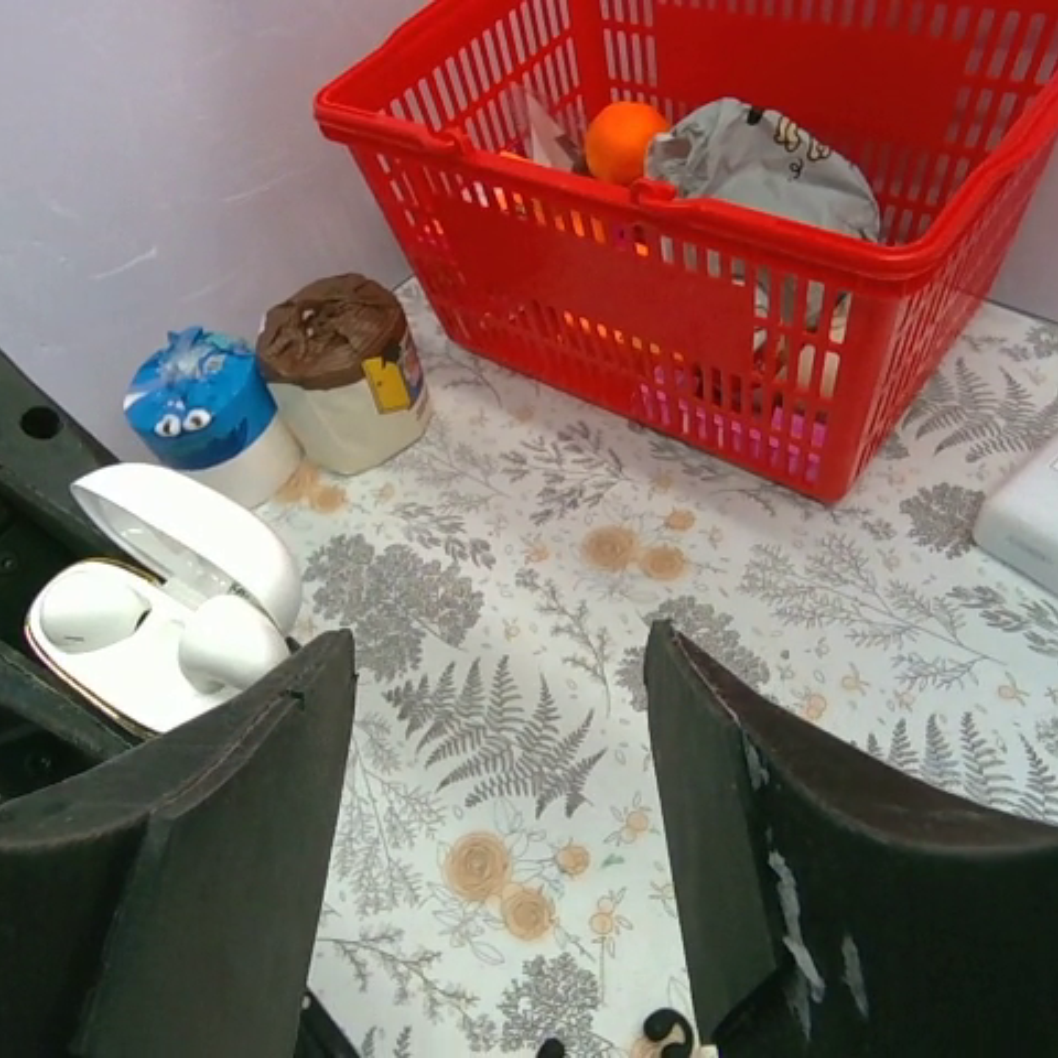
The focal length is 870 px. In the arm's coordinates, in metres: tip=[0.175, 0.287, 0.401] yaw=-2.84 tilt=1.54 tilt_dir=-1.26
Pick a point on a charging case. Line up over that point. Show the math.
Charging case: pixel (206, 545)
Going straight down, the gripper lands at: (666, 1022)
Error right in the image ≈ -0.045 m
Error up in the image ≈ 0.012 m
Image right, in the arm's axes = (cos(yaw), sin(yaw)) = (cos(-2.84), sin(-2.84)) = (-0.955, -0.297)
Image up, in the arm's axes = (-sin(yaw), cos(yaw)) = (0.297, -0.955)
Move = error right × image right + error up × image up = -0.045 × (-0.955, -0.297) + 0.012 × (0.297, -0.955) = (0.047, 0.002) m
Target = tip + move = (0.175, 0.287) + (0.047, 0.002) = (0.222, 0.289) m
Distance to move = √(0.047² + 0.002²) = 0.047 m
Lined up before moving (within 0.02 m)? 0.047 ≥ 0.02, so no
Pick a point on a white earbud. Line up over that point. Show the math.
White earbud: pixel (230, 644)
Going straight down, the gripper lands at: (666, 1022)
Error right in the image ≈ -0.042 m
Error up in the image ≈ -0.003 m
Image right, in the arm's axes = (cos(yaw), sin(yaw)) = (cos(-2.84), sin(-2.84)) = (-0.955, -0.297)
Image up, in the arm's axes = (-sin(yaw), cos(yaw)) = (0.297, -0.955)
Move = error right × image right + error up × image up = -0.042 × (-0.955, -0.297) + (-0.003) × (0.297, -0.955) = (0.039, 0.015) m
Target = tip + move = (0.175, 0.287) + (0.039, 0.015) = (0.214, 0.302) m
Distance to move = √(0.039² + 0.015²) = 0.042 m
Lined up before moving (within 0.02 m)? 0.042 ≥ 0.02, so no
